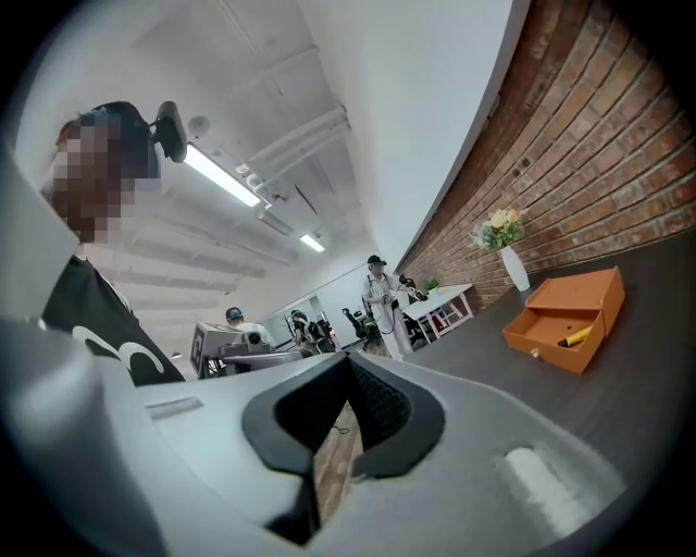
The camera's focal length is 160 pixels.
Which is further into the scene, point x=342, y=122 or point x=365, y=127? Answer in a sentence.
Answer: It would be point x=342, y=122.
For this image, determine the depth of point x=430, y=131. Tell me briefly.
Answer: 0.64 m.
Depth estimate for point x=226, y=297, please. Tell me briefly.
Answer: About 4.91 m from the camera.
Estimate the distance between the camera and point x=257, y=161. Tell me briefly.
Answer: 1.42 m from the camera.
depth from camera for point x=346, y=185
Tell me briefly.
Answer: Approximately 3.03 m.
Where along the depth axis is point x=241, y=370, counting from the camera? Tell me briefly.
Answer: About 0.14 m from the camera.
Now find how far point x=346, y=185 is from point x=365, y=127. Tell me briefly.
Answer: Just about 1.85 m.
